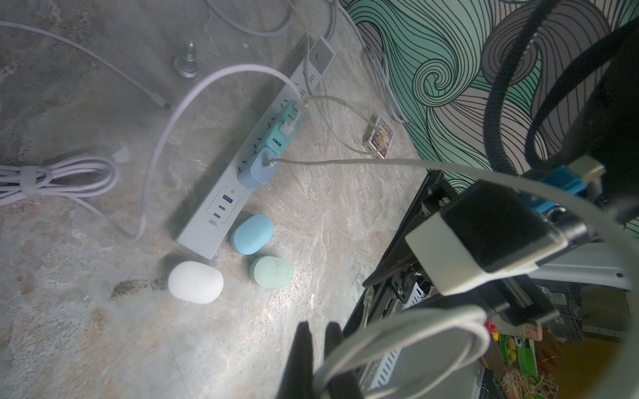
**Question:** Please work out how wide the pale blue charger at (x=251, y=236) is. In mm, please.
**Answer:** 40mm

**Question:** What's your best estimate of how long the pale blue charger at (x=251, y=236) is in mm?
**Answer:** 58mm

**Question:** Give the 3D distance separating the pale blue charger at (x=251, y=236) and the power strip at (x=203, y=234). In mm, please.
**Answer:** 61mm

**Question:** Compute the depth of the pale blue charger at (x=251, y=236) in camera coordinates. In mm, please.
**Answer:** 302mm

